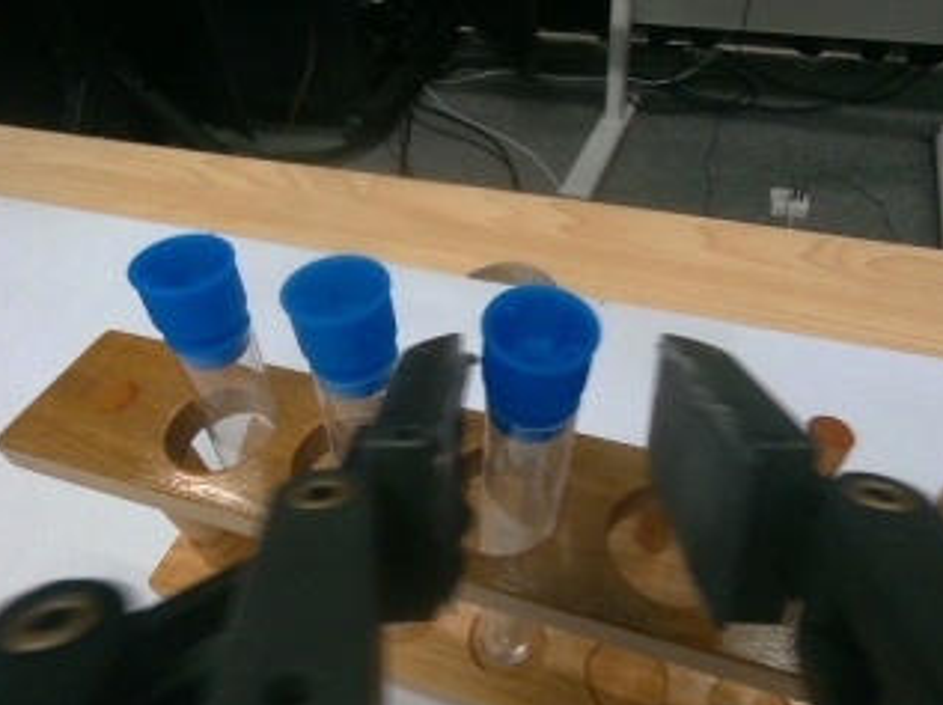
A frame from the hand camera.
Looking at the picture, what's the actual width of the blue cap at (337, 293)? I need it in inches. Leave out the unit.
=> 0.6
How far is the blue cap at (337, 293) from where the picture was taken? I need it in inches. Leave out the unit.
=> 3.8
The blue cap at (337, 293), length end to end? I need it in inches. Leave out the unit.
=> 0.9
